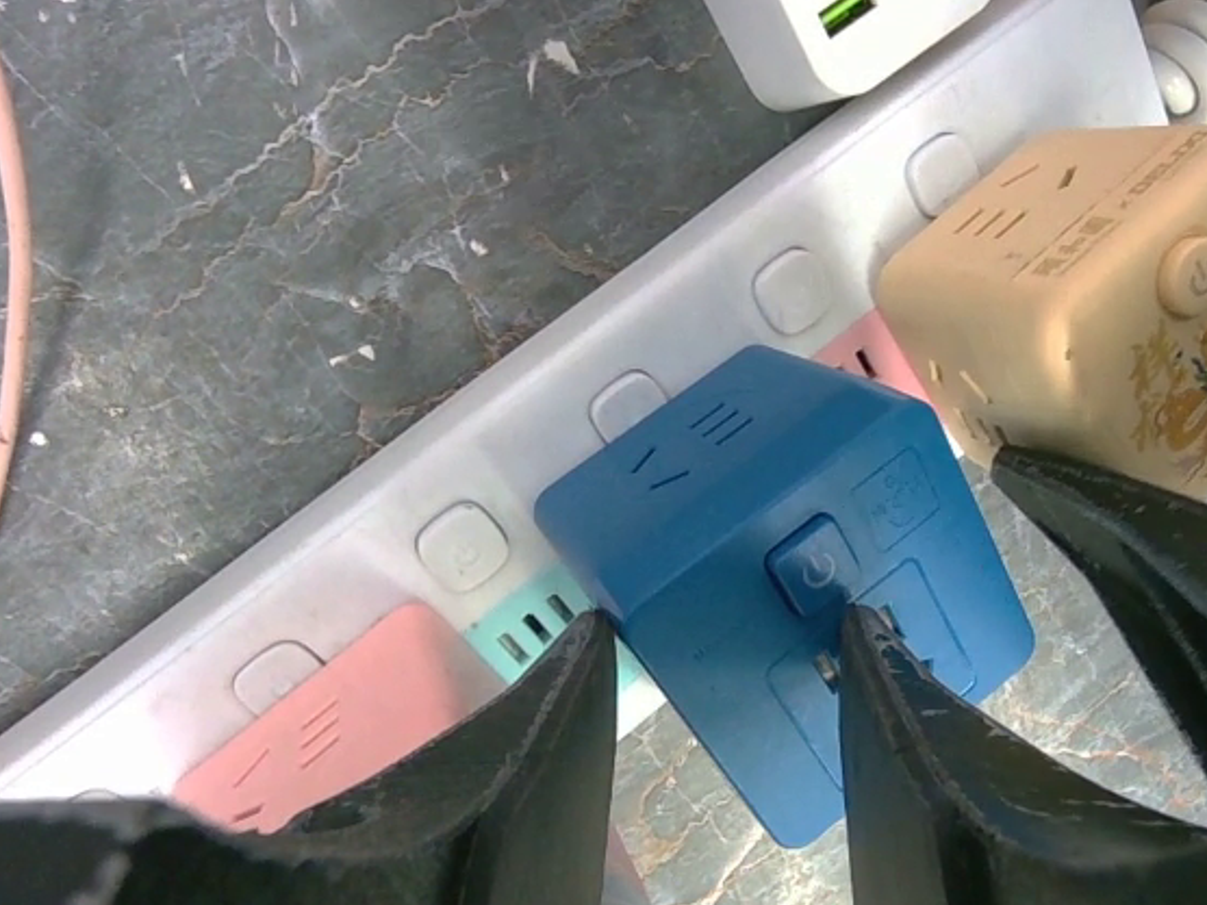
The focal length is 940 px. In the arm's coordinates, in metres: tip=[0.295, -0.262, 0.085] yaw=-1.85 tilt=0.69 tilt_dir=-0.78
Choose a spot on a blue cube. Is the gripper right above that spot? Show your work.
Blue cube: at (737, 508)
Where the gripper would land: (725, 628)
Error right in the image ≈ 0.001 m
Error up in the image ≈ 0.020 m
Image right, in the arm's axes = (cos(yaw), sin(yaw)) = (cos(-1.85), sin(-1.85)) = (-0.276, -0.961)
Image up, in the arm's axes = (-sin(yaw), cos(yaw)) = (0.961, -0.276)
Move = error right × image right + error up × image up = 0.001 × (-0.276, -0.961) + 0.020 × (0.961, -0.276) = (0.019, -0.006) m
New position = tip + move = (0.295, -0.262) + (0.019, -0.006) = (0.314, -0.268) m
Distance to move = √(0.019² + (-0.006)²) = 0.01992 m
Lined up (within 0.02 m)? 0.01992 < 0.02, so yes
